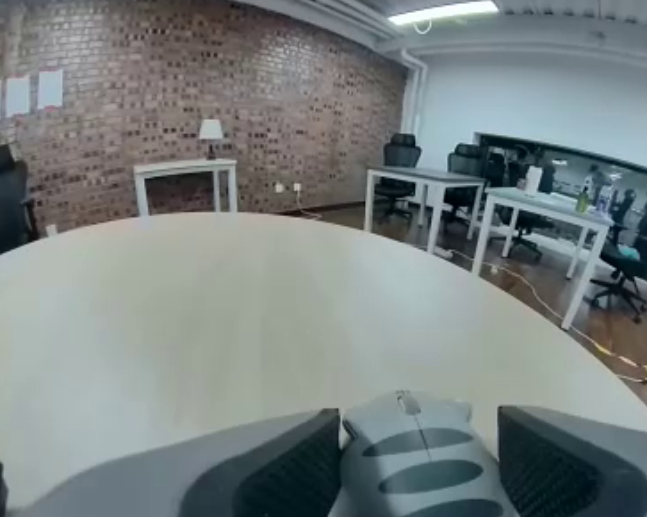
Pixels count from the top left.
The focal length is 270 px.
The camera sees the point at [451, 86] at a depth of 3.33 m.
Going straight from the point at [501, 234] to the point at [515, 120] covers 1.61 m.
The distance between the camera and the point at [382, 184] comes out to 3.32 m.
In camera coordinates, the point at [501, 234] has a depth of 2.97 m.
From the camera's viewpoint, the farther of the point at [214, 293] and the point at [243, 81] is the point at [243, 81].
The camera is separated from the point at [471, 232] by 2.86 m.
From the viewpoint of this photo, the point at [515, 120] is 2.75 m away.
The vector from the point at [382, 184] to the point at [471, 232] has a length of 1.28 m.
